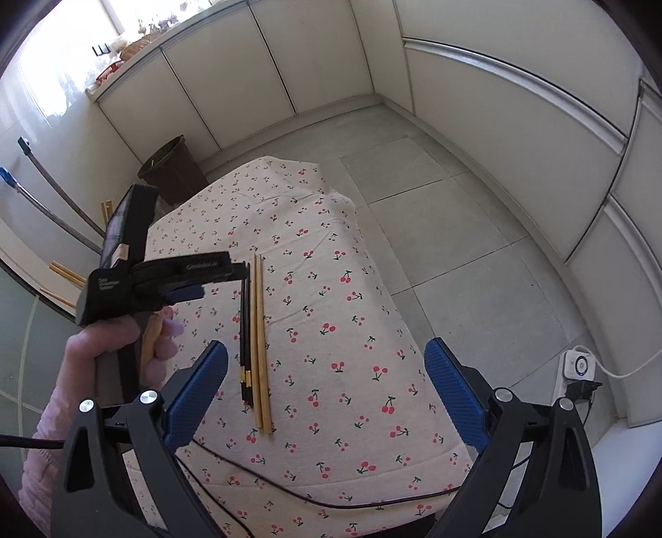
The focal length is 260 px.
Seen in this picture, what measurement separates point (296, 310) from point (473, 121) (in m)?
0.639

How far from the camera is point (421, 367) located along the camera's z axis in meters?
0.242

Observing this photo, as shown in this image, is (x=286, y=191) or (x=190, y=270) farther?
(x=286, y=191)

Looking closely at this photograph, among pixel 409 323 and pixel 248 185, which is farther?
pixel 409 323

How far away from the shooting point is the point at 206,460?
0.726 ft

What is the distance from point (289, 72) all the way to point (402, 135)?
576 mm

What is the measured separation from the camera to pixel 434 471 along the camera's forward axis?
0.165 metres

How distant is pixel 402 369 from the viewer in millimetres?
232

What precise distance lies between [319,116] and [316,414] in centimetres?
125.5

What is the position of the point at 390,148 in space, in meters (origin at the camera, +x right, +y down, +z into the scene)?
(0.238, -0.467, 0.853)

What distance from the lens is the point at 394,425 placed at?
202 millimetres

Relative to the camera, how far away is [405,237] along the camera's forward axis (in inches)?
24.76

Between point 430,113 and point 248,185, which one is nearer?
point 248,185

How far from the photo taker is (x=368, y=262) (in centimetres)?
34.1

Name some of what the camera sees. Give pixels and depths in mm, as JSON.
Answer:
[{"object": "tablecloth", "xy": [352, 331], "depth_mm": 266}]

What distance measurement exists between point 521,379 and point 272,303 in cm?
50.0

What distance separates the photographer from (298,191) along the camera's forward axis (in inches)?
16.37

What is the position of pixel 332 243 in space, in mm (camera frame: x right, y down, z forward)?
(8, -39, 338)
